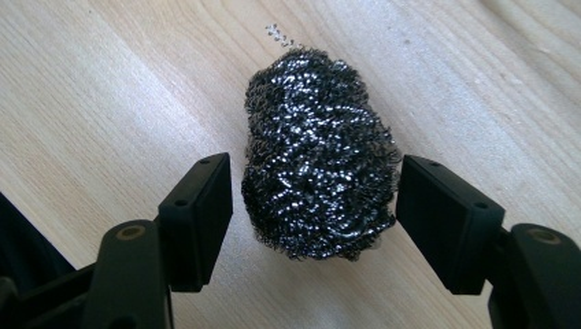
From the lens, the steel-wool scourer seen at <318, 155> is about 8 centimeters away.
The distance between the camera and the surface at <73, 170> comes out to 13 centimeters.
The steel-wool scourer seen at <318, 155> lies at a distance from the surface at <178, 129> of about 8 centimeters.
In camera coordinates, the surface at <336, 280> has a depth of 13 centimeters.
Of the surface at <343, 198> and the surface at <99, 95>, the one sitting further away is the surface at <99, 95>.
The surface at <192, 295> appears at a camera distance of 14 centimeters.
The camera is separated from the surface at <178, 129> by 13 centimeters.
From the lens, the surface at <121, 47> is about 13 centimeters away.
